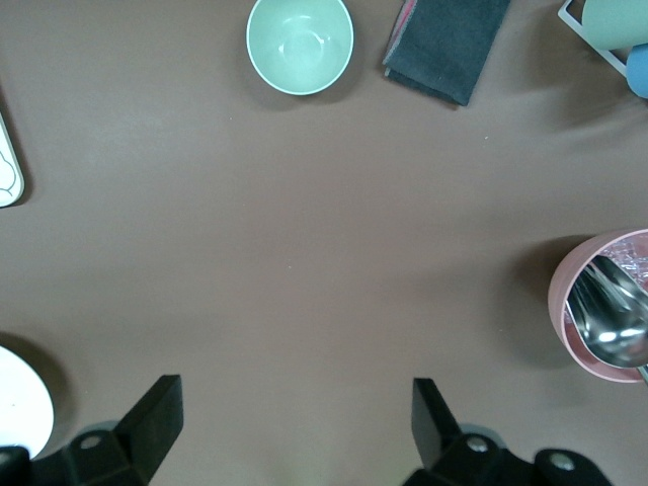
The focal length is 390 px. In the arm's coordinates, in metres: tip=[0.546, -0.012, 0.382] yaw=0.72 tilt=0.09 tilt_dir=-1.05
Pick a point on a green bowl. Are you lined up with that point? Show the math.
Green bowl: pixel (300, 39)
Spot straight below the gripper: (320, 232)
Offset right in the image ≈ -0.019 m
Offset up in the image ≈ 0.242 m
Image right, in the arm's axes = (cos(yaw), sin(yaw)) = (cos(0.72), sin(0.72)) = (0.752, 0.659)
Image up, in the arm's axes = (-sin(yaw), cos(yaw)) = (-0.659, 0.752)
Move = offset right * image right + offset up * image up = -0.019 * (0.752, 0.659) + 0.242 * (-0.659, 0.752) = (-0.174, 0.169) m
New position = tip + move = (0.546, -0.012) + (-0.174, 0.169) = (0.372, 0.157) m
Distance to move = sqrt((-0.174)^2 + 0.169^2) = 0.243 m
Lined up (within 0.02 m)? 0.243 >= 0.02, so no
